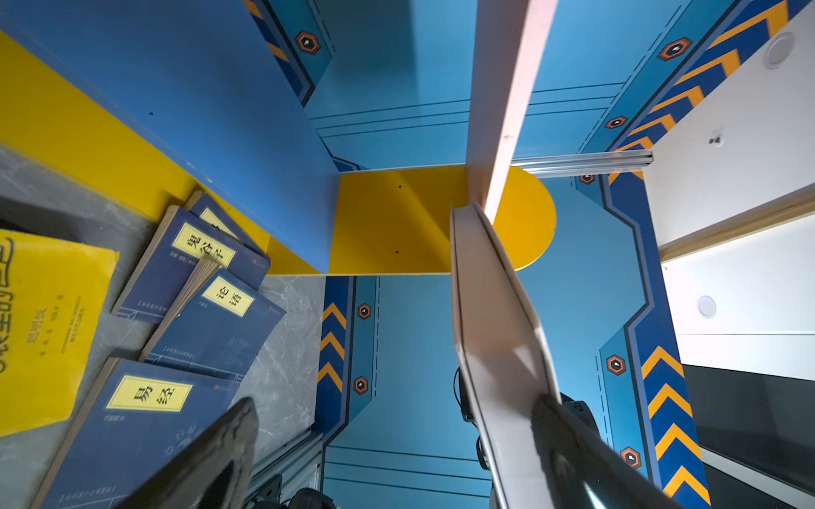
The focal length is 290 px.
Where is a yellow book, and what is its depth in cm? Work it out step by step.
Pixel: (60, 327)
Edges: (59, 240), (59, 421)
Size in pixels = 421 - 240 = 181 px
Physical size: about 14.6 cm
Distance from the camera = focal length * physical size / size in pixels = 290 * 14.6 / 181 = 23.4 cm
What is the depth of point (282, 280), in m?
0.629
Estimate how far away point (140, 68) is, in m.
0.208
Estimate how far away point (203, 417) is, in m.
0.402
